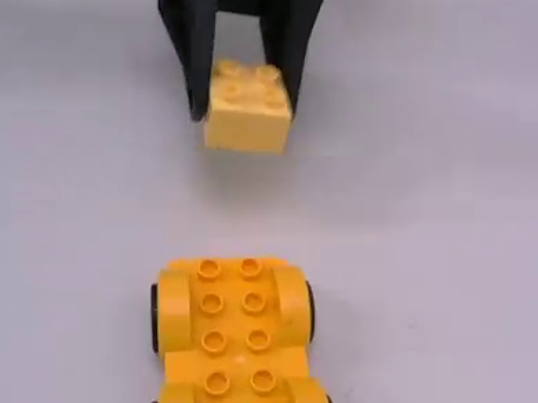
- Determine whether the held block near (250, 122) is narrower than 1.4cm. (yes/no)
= no
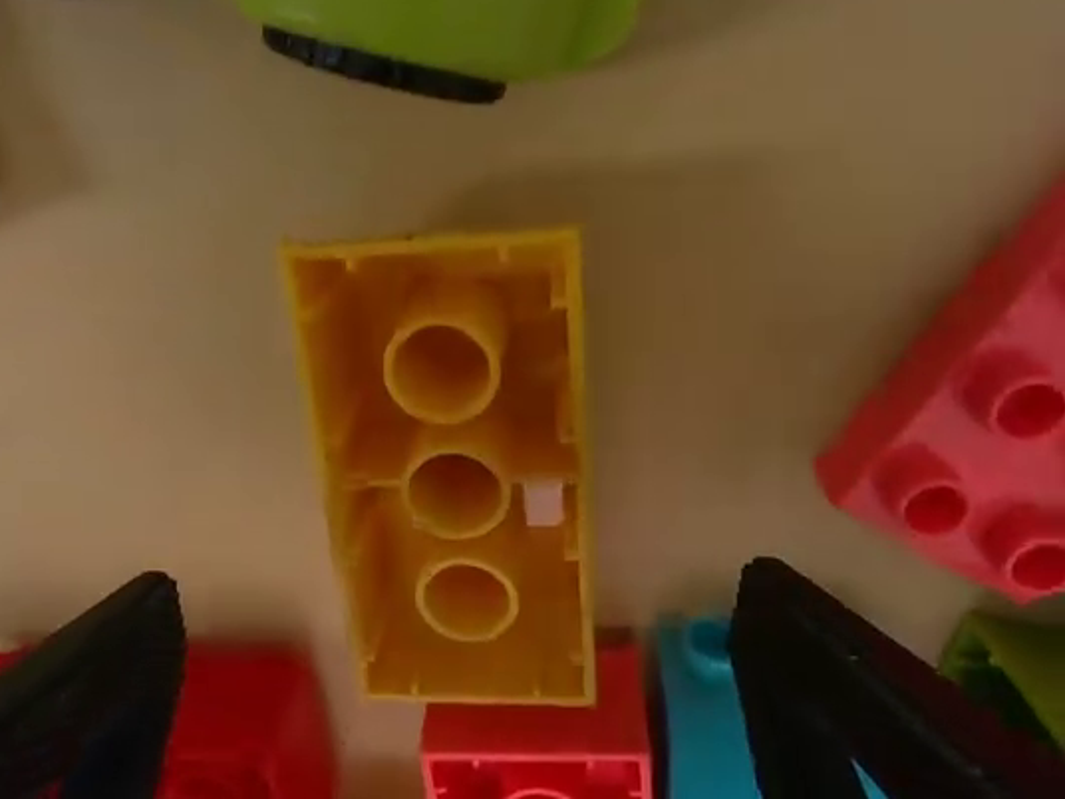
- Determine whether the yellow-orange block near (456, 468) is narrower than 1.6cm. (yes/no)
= no
